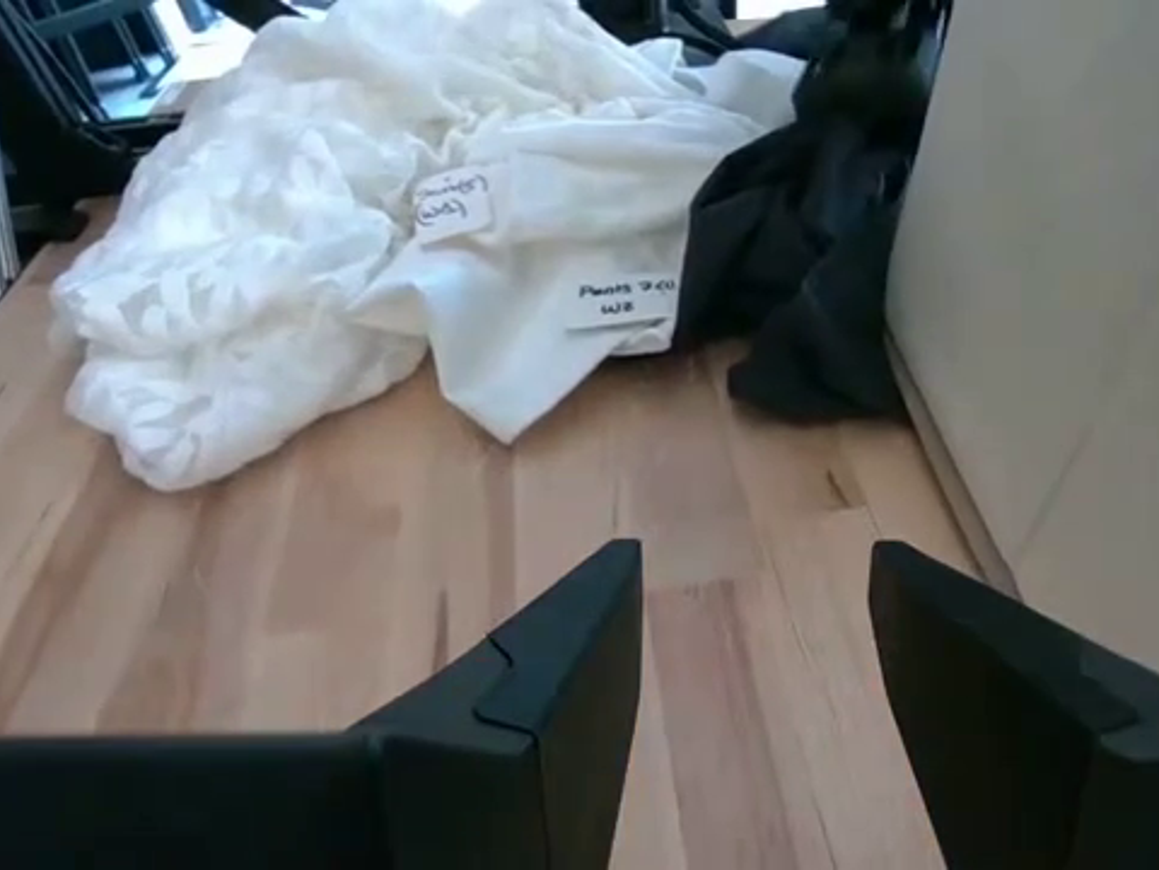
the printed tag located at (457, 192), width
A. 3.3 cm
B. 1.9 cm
A.
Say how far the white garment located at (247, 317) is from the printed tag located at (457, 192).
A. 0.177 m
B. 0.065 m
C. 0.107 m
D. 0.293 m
C.
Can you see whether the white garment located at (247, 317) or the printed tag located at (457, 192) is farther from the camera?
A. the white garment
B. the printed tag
B.
